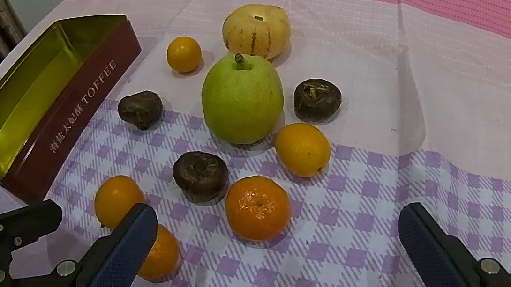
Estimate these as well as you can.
Question: Which lies at a shorter distance from the camera: the green pear seen at column 242, row 90 or the pale yellow fruit seen at column 255, row 29?
Answer: the green pear

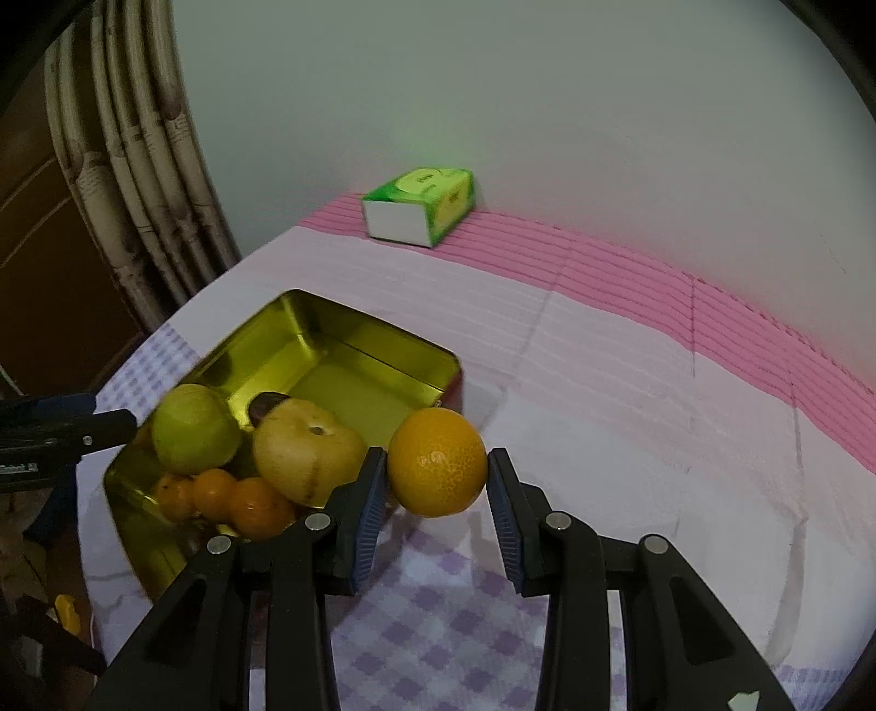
Question: Which lies at a shorter distance from the camera: the gold tin seen at column 308, row 347 or the orange seen at column 436, row 455?
Answer: the orange

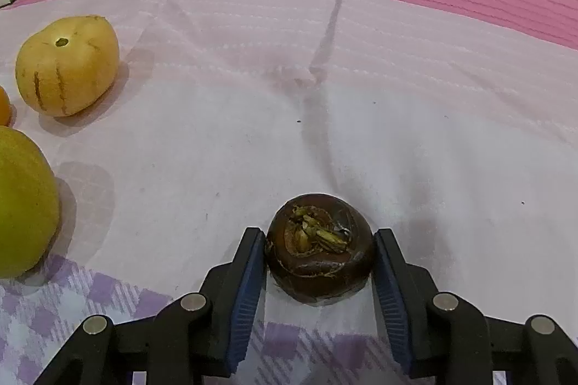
Question: Which lies at a shorter distance from the camera: the pale yellow fruit seen at column 65, row 65 or the dark brown round fruit seen at column 321, row 245?
Answer: the dark brown round fruit

